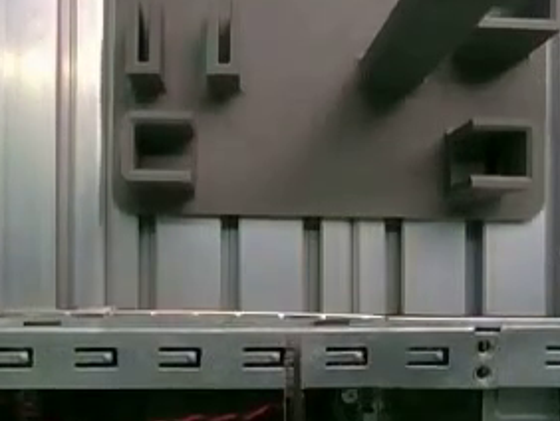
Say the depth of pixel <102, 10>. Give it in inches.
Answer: 15 in
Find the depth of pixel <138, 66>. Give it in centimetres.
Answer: 36 cm
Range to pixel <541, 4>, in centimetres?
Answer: 37 cm
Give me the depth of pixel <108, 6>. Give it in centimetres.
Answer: 39 cm
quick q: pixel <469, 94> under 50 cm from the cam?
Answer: yes
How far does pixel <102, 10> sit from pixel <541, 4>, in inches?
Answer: 8 in
